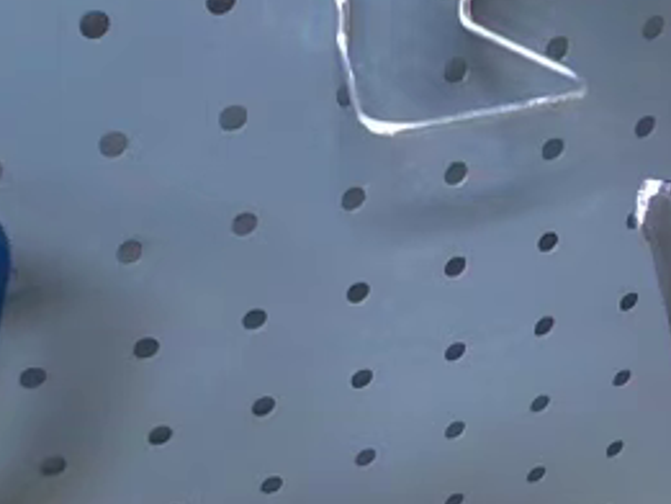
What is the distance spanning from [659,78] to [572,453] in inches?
4.45

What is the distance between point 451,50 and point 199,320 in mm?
82

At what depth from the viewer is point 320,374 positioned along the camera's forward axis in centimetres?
25.3

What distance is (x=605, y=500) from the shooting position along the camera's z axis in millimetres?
319

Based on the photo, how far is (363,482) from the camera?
0.277 metres

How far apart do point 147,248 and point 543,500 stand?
15.2 centimetres

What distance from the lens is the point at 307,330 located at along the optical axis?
0.244 metres

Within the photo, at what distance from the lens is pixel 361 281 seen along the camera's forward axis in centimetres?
24.4

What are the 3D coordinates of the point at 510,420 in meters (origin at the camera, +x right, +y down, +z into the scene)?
(0.046, 0.044, 0.287)

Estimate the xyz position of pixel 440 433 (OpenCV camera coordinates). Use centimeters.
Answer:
(2.7, 4.7, 27.9)

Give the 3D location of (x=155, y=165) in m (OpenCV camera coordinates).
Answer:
(-0.038, -0.018, 0.210)

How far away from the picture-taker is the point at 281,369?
0.247m

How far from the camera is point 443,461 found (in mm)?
285

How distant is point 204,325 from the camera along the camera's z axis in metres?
0.232

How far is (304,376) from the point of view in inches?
9.88
